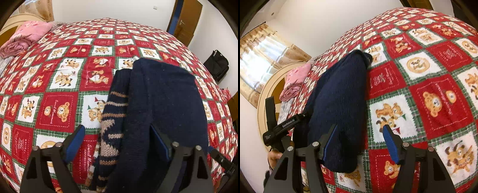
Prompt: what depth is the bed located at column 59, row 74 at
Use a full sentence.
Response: The bed located at column 59, row 74 sits 217 mm from the camera.

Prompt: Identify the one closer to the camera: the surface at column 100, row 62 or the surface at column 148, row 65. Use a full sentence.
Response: Comparing the surface at column 100, row 62 with the surface at column 148, row 65, the nearer to the camera is the surface at column 148, row 65.

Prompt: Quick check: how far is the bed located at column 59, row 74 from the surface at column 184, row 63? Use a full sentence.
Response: distance from the bed located at column 59, row 74 to the surface at column 184, row 63 is roughly 538 mm

